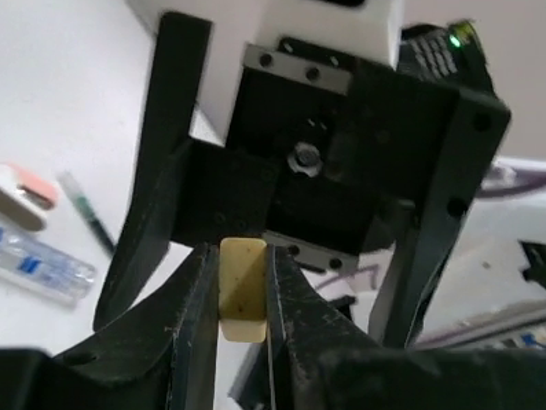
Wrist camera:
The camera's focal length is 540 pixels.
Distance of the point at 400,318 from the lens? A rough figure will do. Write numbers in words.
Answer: Eighteen centimetres.
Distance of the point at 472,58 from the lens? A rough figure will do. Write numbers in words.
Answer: Twenty-seven centimetres.
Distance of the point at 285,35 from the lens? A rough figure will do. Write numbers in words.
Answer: Twenty-two centimetres.
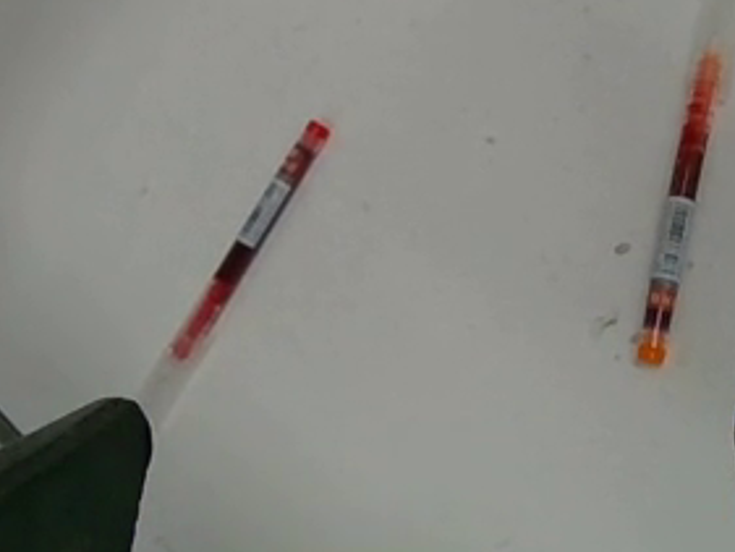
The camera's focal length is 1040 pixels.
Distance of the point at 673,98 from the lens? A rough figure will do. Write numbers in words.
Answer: Thirty-seven centimetres.
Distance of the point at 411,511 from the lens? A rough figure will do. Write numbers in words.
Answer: Thirty-seven centimetres.
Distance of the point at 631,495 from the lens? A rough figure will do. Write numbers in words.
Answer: Thirty-four centimetres.
